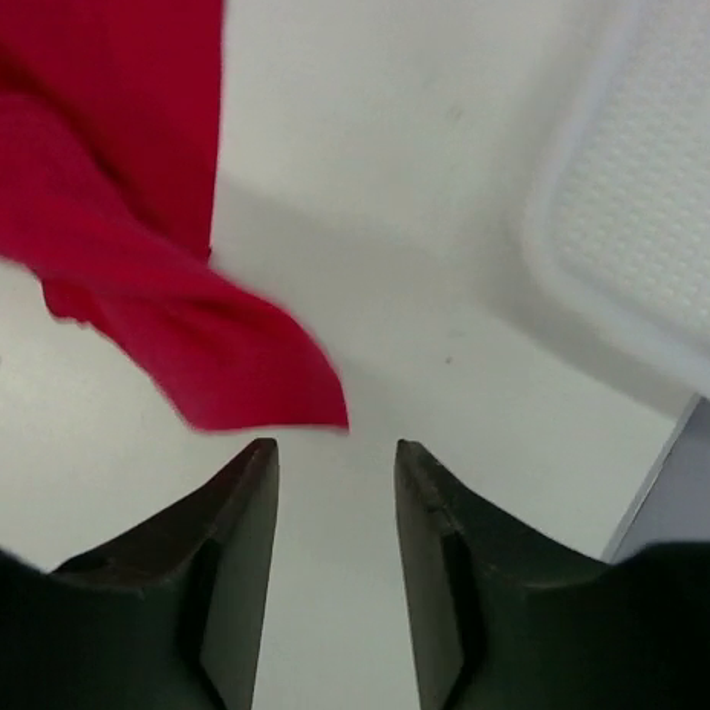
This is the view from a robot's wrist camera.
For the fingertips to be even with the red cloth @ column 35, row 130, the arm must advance 18 cm.
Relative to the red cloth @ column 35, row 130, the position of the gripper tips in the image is lower.
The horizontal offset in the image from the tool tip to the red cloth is 14 cm to the left.
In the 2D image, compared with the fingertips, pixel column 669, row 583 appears lower.
